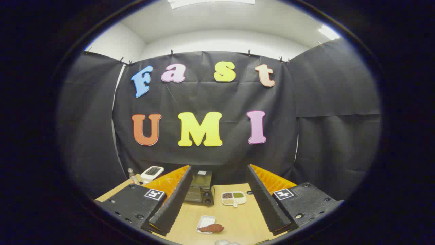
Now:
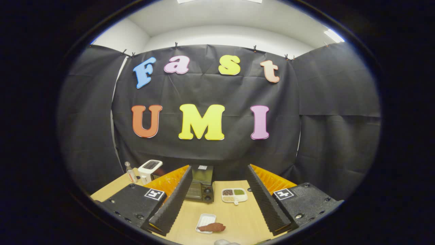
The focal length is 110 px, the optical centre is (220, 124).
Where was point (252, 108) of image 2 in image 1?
[248, 113]
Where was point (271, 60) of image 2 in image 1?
[265, 64]
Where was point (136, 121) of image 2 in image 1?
[136, 129]
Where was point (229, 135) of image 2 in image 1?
[227, 141]
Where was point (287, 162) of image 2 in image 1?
[286, 165]
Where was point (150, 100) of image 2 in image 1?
[149, 109]
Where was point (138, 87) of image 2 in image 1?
[137, 96]
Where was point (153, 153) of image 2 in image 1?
[154, 160]
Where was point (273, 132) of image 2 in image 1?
[271, 136]
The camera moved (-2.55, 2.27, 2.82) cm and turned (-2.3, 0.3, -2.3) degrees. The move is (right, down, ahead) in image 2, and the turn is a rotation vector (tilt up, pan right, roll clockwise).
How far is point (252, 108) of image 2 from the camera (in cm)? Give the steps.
Same point in image 1: (248, 113)
Lens distortion: small
Without the rotation = (248, 113) rotated by (2.3, -0.3, 2.3) degrees = (248, 110)
Shift in x = 248 - 252 = -4 px, too small to triangulate
Estimated depth: about 82.5 cm
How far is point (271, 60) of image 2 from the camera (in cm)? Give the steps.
Same point in image 1: (265, 64)
Lens distortion: too large to triangulate
Estimated depth: about 85.2 cm
